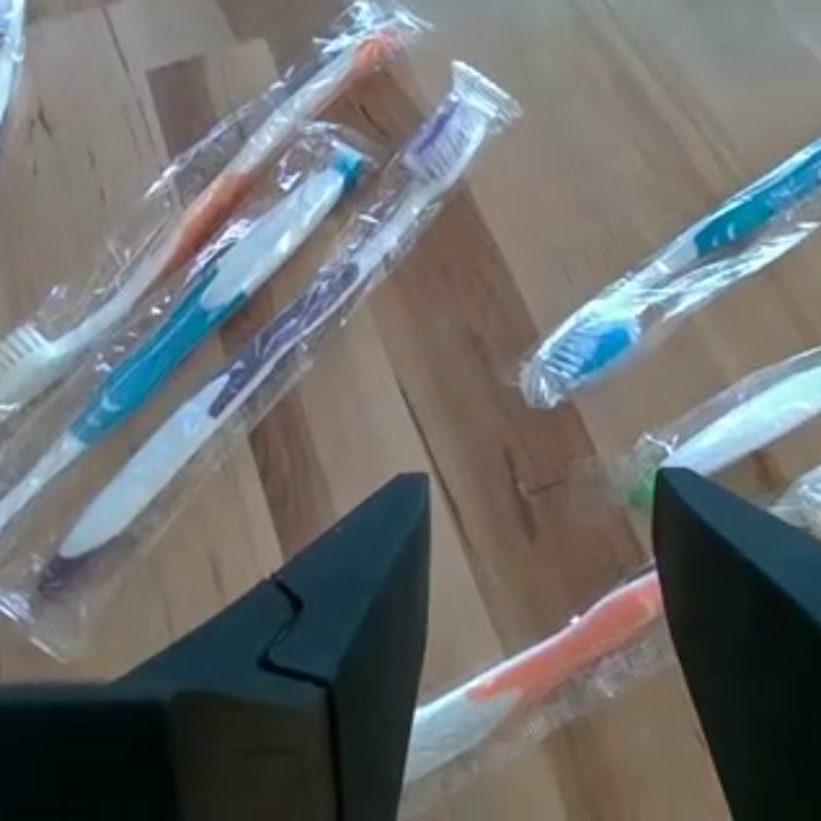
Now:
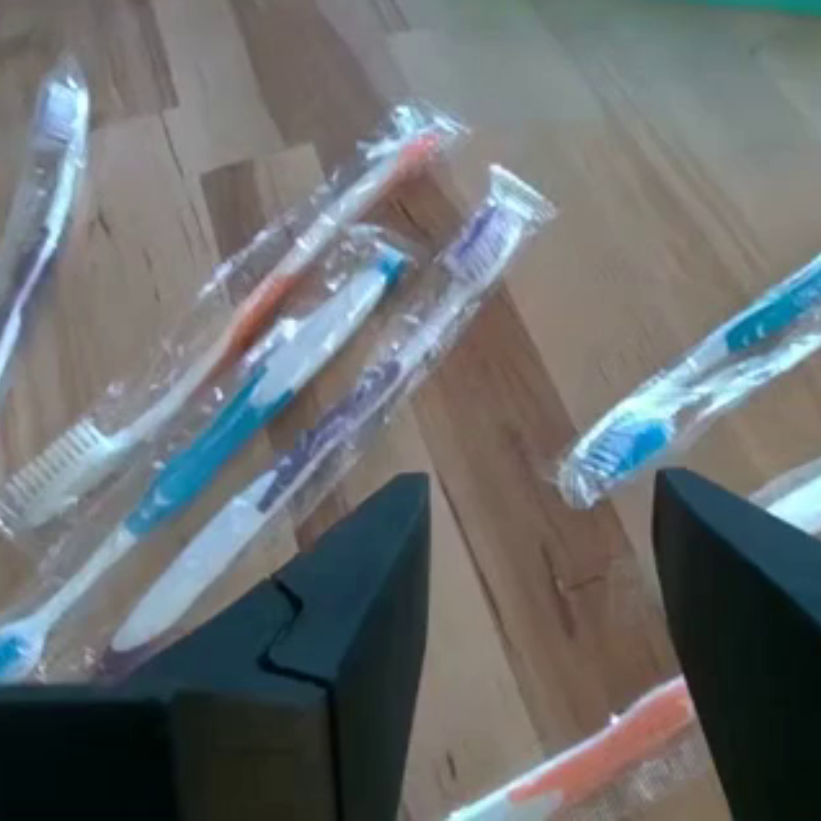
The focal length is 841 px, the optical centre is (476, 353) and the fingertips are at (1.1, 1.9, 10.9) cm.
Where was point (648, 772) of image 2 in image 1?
[608, 669]
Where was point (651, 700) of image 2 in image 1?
[613, 600]
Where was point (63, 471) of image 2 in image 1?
[4, 376]
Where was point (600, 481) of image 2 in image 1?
[563, 382]
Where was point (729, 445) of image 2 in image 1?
[695, 346]
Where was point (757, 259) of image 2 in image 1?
[727, 158]
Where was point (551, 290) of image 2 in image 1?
[515, 189]
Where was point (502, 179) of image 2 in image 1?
[465, 75]
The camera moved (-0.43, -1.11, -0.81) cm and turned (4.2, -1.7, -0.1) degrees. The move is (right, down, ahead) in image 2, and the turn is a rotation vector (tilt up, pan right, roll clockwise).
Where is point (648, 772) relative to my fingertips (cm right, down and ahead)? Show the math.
In image 1: (608, 669)
Lens distortion: small, but the point shifts too little to triangulate reliably
Depth ≈ 20.4 cm
Right of the camera = (x - centre x) * depth / focal length = (648 - 476) * 20.4 / 841 = 4.2 cm
Down from the camera = (y - centre y) * depth / focal length = (772 - 353) * 20.4 / 841 = 10.2 cm
From the fingertips = (right, down, depth) - fingertips = (4.2, 10.2, 20.4) - (1.1, 1.9, 10.9) = (3.1, 8.3, 9.5) cm
Between the fingers? no
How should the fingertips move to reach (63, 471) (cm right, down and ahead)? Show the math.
In image 1: (4, 376)
Lens distortion: small
Corrected for the turn = (4, 376) rotated by (-4.2, 1.7, 0.1) degrees = (34, 436)
Disparity in y = 436 - 471 = -35 px
Pixels from centre = 436 - 353 = 83 px
Depth = (focal length * move down - pixels from centre * move ahead) / disparity = (841 * (-1.11) - 83 * (-0.81)) / (-35) = (-933.51 - (-67.23)) / (-35) = -866.28 / (-35) = 24.8 cm
Right of the camera = (x - centre x) * depth / focal length = (63 - 476) * 24.8 / 841 = -12.2 cm
Down from the camera = (y - centre y) * depth / focal length = (471 - 353) * 24.8 / 841 = 3.5 cm
From the fingertips = (right, down, depth) - fingertips = (-12.2, 3.5, 24.8) - (1.1, 1.9, 10.9) = (-13.3, 1.6, 13.9) cm
Between the fingers? no
